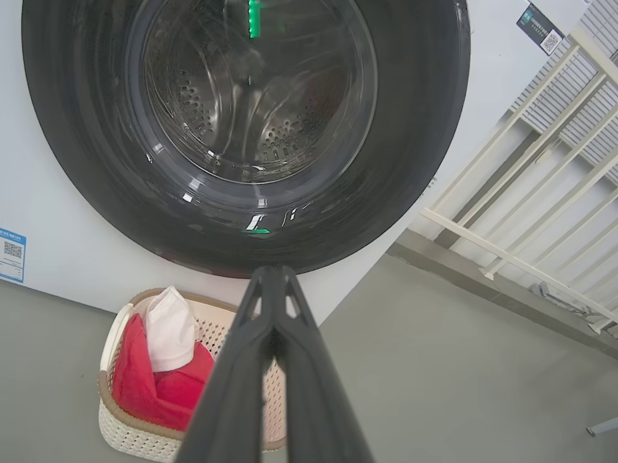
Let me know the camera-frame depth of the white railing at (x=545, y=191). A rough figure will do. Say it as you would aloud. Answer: one hundred fifty-two centimetres
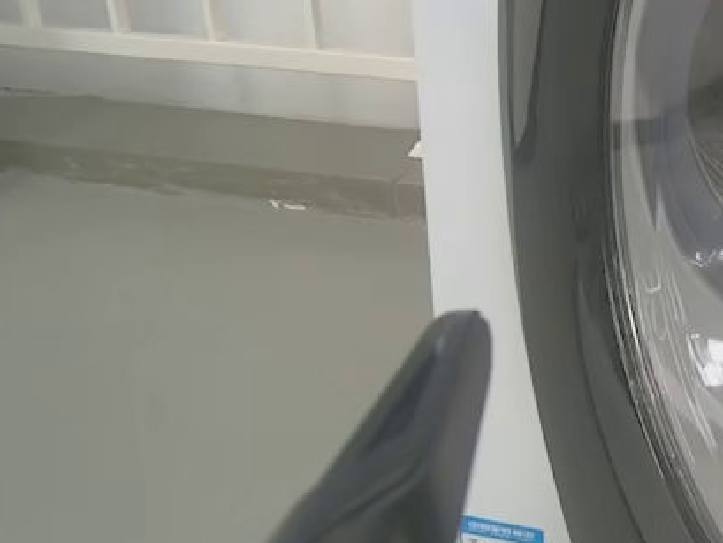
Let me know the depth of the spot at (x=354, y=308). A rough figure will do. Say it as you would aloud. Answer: one hundred eighteen centimetres
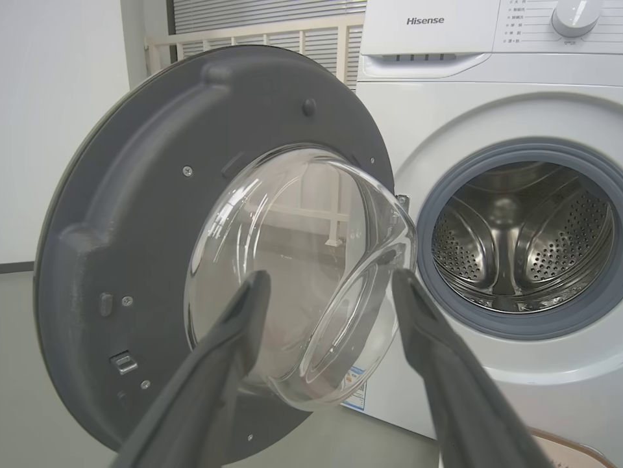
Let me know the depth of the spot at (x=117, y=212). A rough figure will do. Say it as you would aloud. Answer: twenty-two centimetres
